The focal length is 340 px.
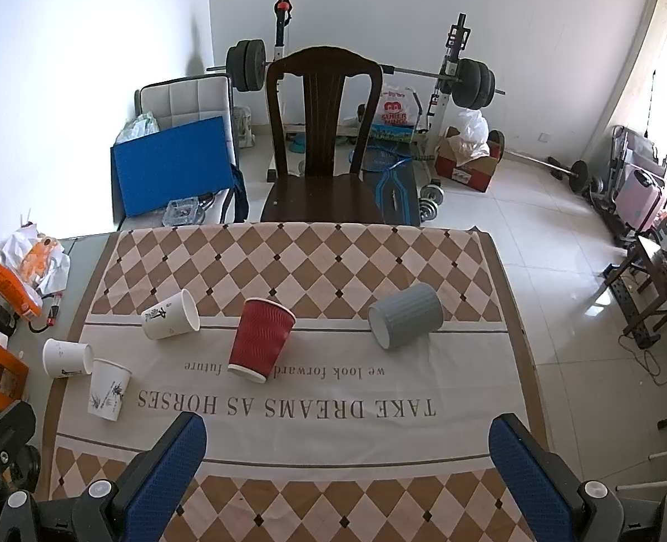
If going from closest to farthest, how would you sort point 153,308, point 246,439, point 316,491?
point 316,491, point 246,439, point 153,308

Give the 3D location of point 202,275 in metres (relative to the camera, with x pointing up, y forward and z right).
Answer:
(-0.003, 0.640, -0.257)

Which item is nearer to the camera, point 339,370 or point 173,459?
point 173,459

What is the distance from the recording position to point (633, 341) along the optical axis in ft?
4.640

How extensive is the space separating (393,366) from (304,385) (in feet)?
0.492

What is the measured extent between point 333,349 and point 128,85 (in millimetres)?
1309

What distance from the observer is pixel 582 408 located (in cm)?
116.1

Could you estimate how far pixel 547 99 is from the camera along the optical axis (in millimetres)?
2026

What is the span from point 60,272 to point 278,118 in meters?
0.923

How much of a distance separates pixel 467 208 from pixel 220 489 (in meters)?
1.966

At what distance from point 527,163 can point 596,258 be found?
3.468 ft

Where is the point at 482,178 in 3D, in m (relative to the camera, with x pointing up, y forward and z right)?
(0.625, 2.028, 0.947)

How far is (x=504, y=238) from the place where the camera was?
1.820 meters

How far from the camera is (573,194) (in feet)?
7.543

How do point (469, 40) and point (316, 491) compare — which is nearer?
point (316, 491)

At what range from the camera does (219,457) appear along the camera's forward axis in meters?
0.431

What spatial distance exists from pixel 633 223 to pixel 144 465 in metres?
2.950

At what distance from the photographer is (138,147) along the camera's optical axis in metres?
1.075

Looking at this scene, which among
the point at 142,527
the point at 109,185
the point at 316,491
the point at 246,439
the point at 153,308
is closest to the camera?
the point at 142,527

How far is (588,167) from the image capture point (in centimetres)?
229.7

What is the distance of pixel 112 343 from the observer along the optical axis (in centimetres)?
53.6

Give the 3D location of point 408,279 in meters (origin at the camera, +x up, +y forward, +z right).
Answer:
(-0.014, 0.659, 0.146)

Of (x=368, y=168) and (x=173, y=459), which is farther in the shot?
(x=368, y=168)
